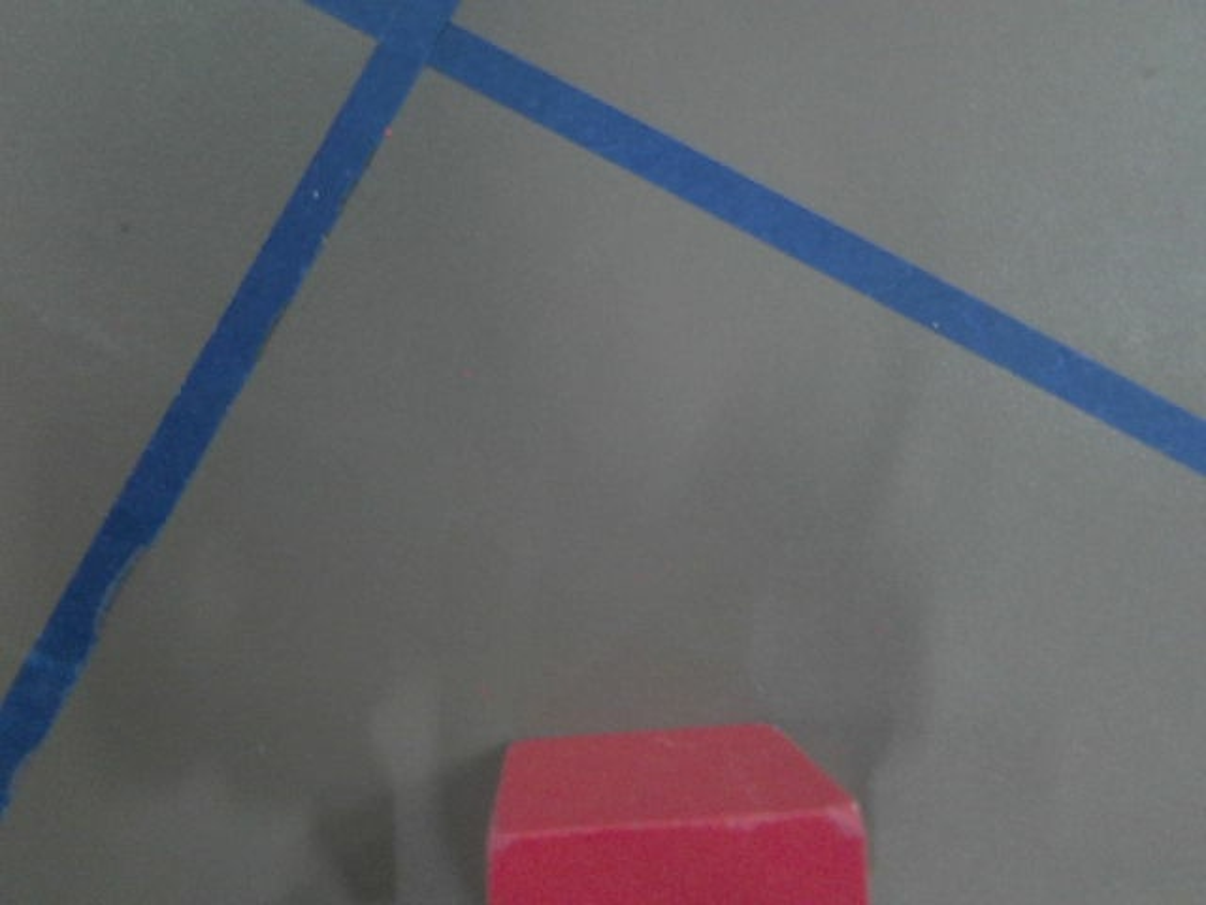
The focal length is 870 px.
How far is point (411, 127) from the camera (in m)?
0.167
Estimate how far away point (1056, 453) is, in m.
0.168
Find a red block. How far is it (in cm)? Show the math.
Position in the image: (718, 815)
Edges: (494, 814), (860, 814)
Size in the image = 860 - 494 = 366 px
True size ~ 4.8 cm
Depth = focal length * true size / size in the image = 870 * 4.8 / 366 = 11.4 cm
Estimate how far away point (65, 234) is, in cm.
16.3
